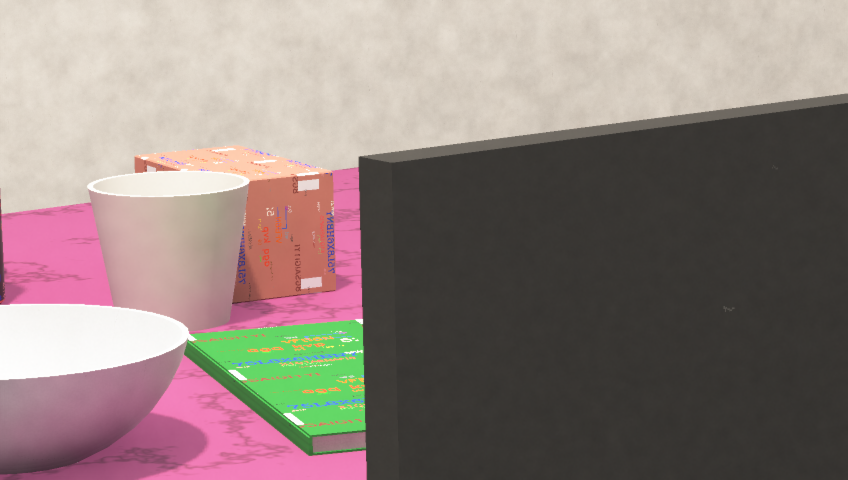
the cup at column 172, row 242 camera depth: 1.74 m
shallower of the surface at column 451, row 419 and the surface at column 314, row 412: The surface at column 451, row 419
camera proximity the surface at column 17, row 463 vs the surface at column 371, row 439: The surface at column 371, row 439
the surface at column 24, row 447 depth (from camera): 1.42 m
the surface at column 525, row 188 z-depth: 1.11 m
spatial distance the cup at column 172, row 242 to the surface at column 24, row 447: 0.34 m
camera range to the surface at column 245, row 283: 1.84 m
